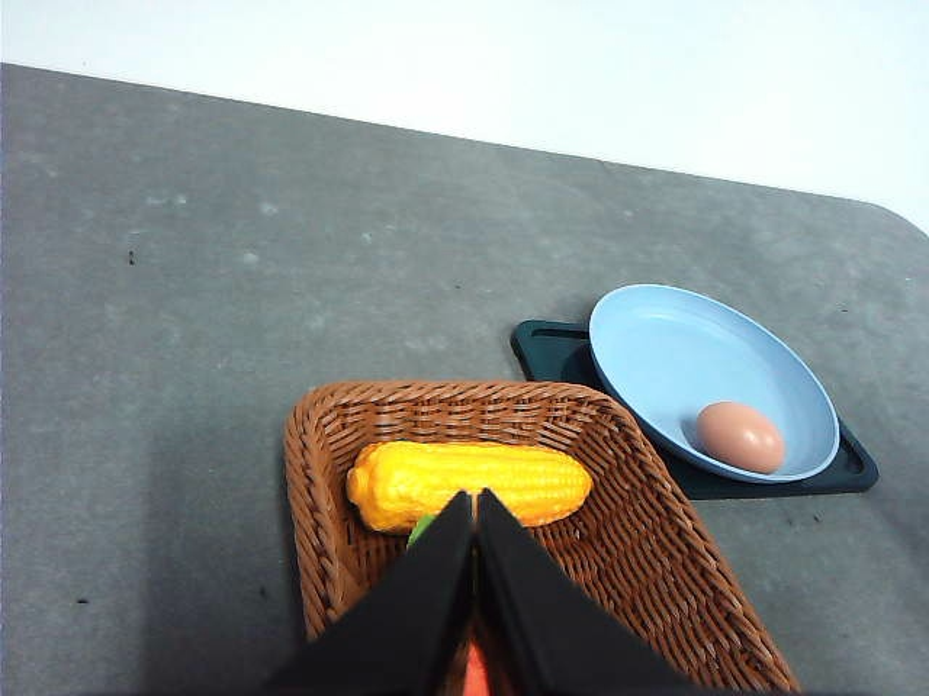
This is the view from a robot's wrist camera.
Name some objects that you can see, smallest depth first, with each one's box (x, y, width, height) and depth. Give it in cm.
1. yellow corn: [347, 441, 245, 93]; 30.7 cm
2. brown wicker basket: [285, 381, 513, 309]; 35.2 cm
3. brown egg: [697, 402, 88, 72]; 45.8 cm
4. black tray: [511, 320, 369, 179]; 51.6 cm
5. light blue plate: [589, 284, 250, 199]; 56.1 cm

